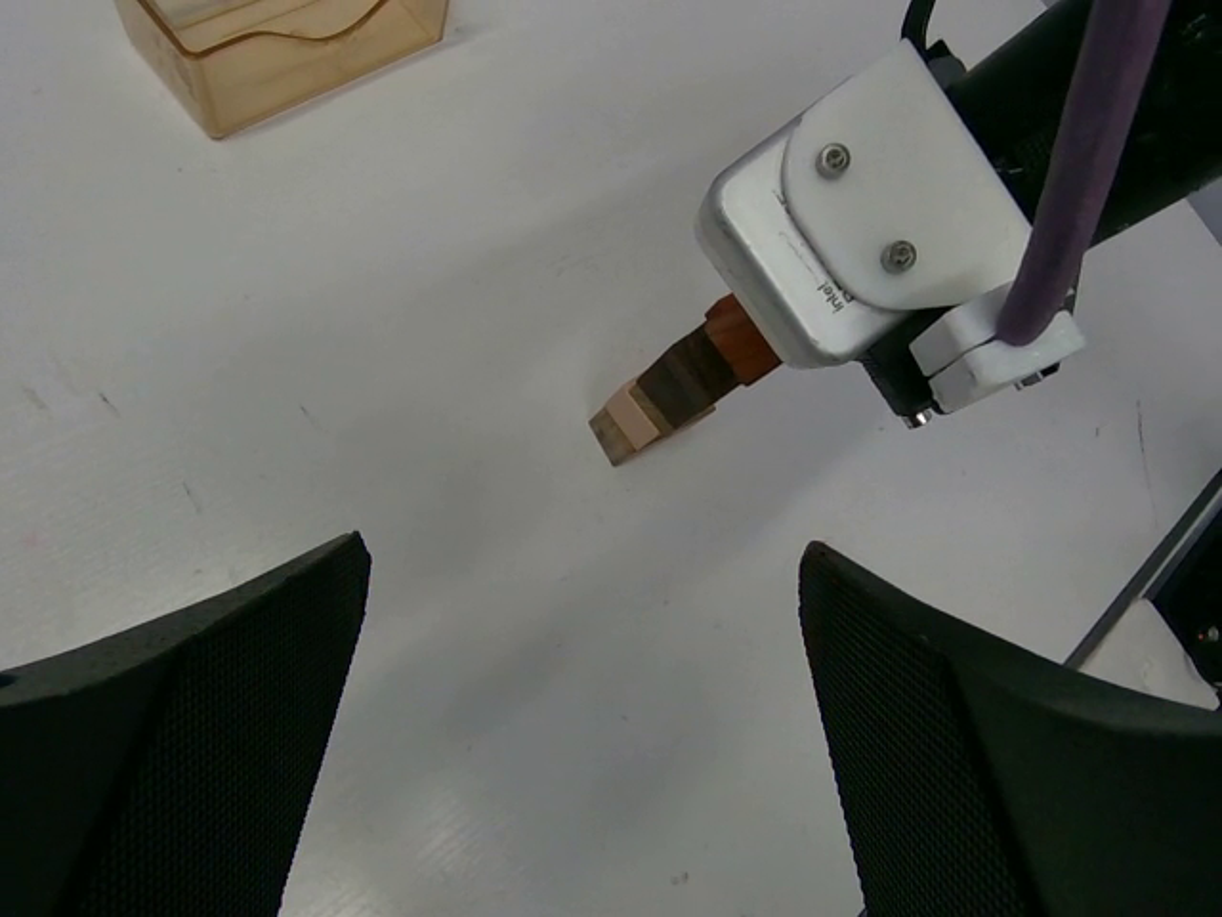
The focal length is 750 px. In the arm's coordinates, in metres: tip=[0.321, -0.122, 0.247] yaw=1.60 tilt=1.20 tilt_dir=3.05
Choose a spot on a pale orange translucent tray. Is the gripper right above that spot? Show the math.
Pale orange translucent tray: at (239, 62)
Spot straight below the gripper: (451, 634)
Error right in the image ≈ -0.126 m
Error up in the image ≈ 0.256 m
Image right, in the arm's axes = (cos(yaw), sin(yaw)) = (cos(1.60), sin(1.60)) = (-0.029, 1.000)
Image up, in the arm's axes = (-sin(yaw), cos(yaw)) = (-1.000, -0.029)
Move = error right × image right + error up × image up = -0.126 × (-0.029, 1.000) + 0.256 × (-1.000, -0.029) = (-0.252, -0.133) m
Target = tip + move = (0.321, -0.122) + (-0.252, -0.133) = (0.069, -0.255) m
Distance to move = √((-0.252)² + (-0.133)²) = 0.285 m
Lined up (within 0.02 m)? 0.285 ≥ 0.02, so no
